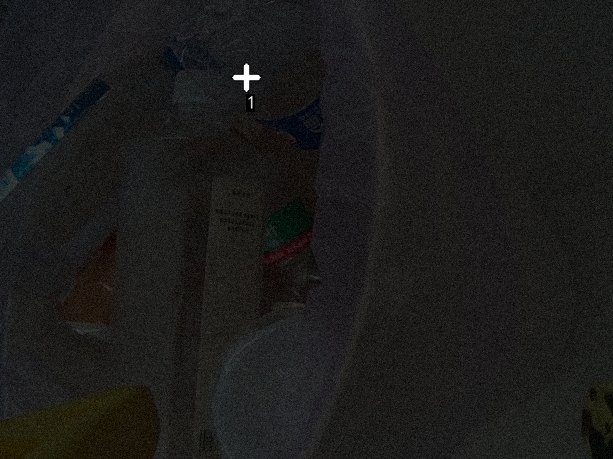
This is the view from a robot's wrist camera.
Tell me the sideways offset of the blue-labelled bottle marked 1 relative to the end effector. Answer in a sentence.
That's 4.7 cm left.
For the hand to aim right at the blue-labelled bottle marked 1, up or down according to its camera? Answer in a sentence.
That's a move up.
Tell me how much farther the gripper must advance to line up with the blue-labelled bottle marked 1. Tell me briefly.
Approx. 11.6 cm.
